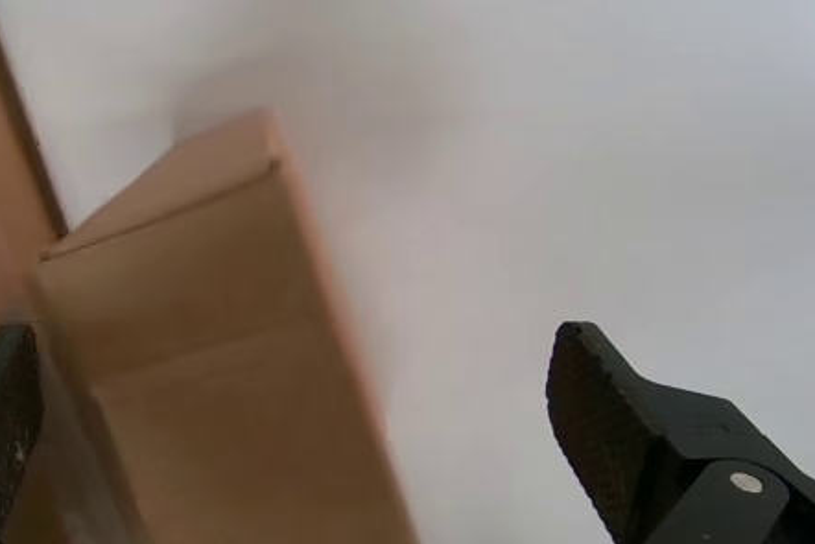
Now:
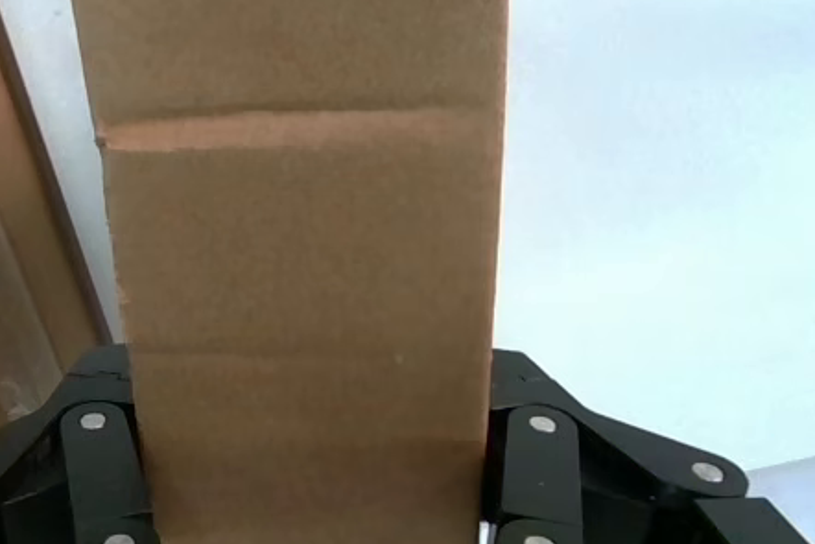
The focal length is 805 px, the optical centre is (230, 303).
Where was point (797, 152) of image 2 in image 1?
[750, 283]
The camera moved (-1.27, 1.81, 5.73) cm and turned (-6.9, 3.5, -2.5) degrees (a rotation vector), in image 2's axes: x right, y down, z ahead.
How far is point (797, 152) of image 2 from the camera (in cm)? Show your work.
In image 1: (750, 283)
Lens distortion: small
Without the rotation = (750, 283) rotated by (6.9, -3.5, 2.5) degrees = (689, 209)
Parallax in x = 689 − 797 = -108 px
Pixels from centre = 689 − 230 = 459 px
Depth = (focal length × move right − pixels from centre × move ahead) / parallax = (805 × (-1.27) − 459 × 5.73) / (-108) = (-1022.35 − 2630.07) / (-108) = -3652.42 / (-108) = 33.8 cm
